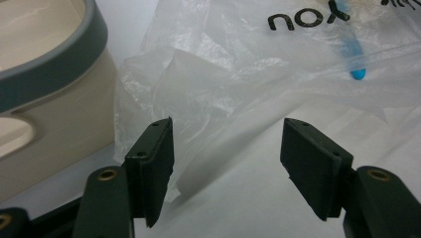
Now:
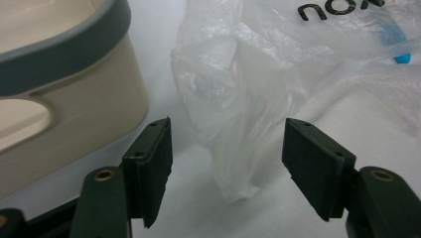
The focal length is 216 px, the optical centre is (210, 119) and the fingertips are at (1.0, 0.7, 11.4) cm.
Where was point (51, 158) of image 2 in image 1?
[37, 168]
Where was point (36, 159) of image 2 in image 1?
[22, 170]
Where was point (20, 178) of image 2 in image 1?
[8, 189]
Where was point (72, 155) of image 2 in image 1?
[59, 164]
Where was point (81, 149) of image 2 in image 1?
[67, 158]
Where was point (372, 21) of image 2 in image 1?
[335, 35]
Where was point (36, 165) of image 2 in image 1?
[23, 175]
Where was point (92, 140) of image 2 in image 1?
[78, 150]
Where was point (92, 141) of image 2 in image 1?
[78, 151]
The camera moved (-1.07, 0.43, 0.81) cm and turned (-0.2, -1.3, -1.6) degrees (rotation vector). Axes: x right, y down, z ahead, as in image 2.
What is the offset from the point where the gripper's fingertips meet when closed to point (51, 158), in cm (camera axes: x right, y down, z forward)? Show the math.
Match in image 1: (37, 168)
Lens distortion: small
Corrected for the turn = (37, 168) rotated by (0.2, 1.3, 1.6) degrees = (44, 162)
Parallax in x = 44 − 51 = -7 px, too small to triangulate
Depth ≈ 12.9 cm
Right of the camera = (x − centre x) × depth ÷ focal length = (51 − 210) × 12.9 ÷ 216 = -9.5 cm
Down from the camera = (y − centre y) × depth ÷ focal length = (158 − 119) × 12.9 ÷ 216 = 2.3 cm
From the fingertips = (right, down, depth) − fingertips = (-9.5, 2.3, 12.9) − (1.0, 0.7, 11.4) = (-10.5, 1.6, 1.5) cm
Would the fingertips close on that exact spot? no
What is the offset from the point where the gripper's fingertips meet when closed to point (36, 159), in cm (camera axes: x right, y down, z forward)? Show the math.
Match in image 1: (22, 170)
Lens distortion: small
Corrected for the turn = (22, 170) rotated by (0.2, 1.3, 1.6) degrees = (29, 163)
Parallax in x = 29 − 36 = -7 px, too small to triangulate
Depth ≈ 12.2 cm
Right of the camera ≈ -10.0 cm
Down from the camera ≈ 2.3 cm
From the fingertips = (right, down, depth) − fingertips = (-10.0, 2.3, 12.2) − (1.0, 0.7, 11.4) = (-11.0, 1.6, 0.8) cm
Would the fingertips close on that exact spot? no
